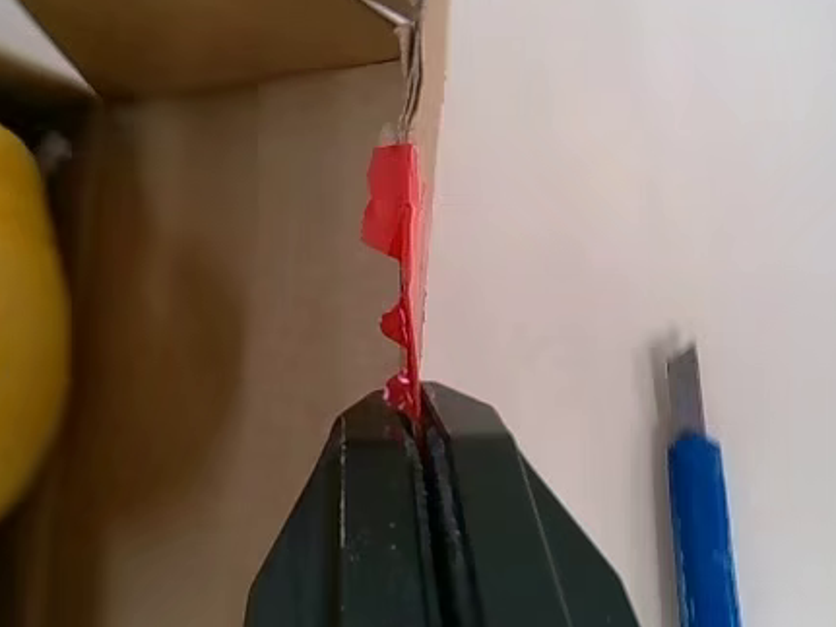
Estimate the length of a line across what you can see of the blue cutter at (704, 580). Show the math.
True span ≈ 1.5 cm
Edge pixels: (676, 584), (736, 577)
Apparent span = √((736 - 676)² + (584 - 577)²) = 60 px
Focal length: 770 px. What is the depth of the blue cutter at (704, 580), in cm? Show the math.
Distance from the camera = focal length · true span / apparent span = 770 · 1.5 / 60 = 19.2 cm
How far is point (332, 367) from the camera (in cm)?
17.4
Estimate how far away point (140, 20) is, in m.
0.174
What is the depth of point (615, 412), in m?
0.215
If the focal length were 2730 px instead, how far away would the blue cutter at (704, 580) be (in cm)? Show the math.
Distance from the camera = focal length · true span / apparent span = 2730 · 1.5 / 60 = 68.2 cm
